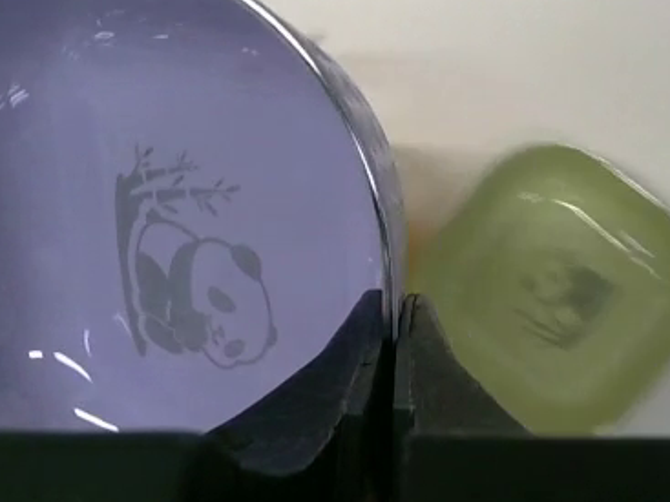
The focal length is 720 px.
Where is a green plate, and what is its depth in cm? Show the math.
Location: (565, 283)
Edge pixels: (465, 203), (660, 374)
Apparent size = sqrt((660 - 465)^2 + (374 - 203)^2) = 259 px
Physical size ≈ 14.5 cm
Distance = focal length * physical size / apparent size = 720 * 14.5 / 259 = 40.3 cm
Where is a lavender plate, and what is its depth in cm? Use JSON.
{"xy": [136, 194], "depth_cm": 18.2}
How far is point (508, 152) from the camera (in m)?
0.441
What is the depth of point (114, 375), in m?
0.193
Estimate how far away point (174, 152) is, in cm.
17.7
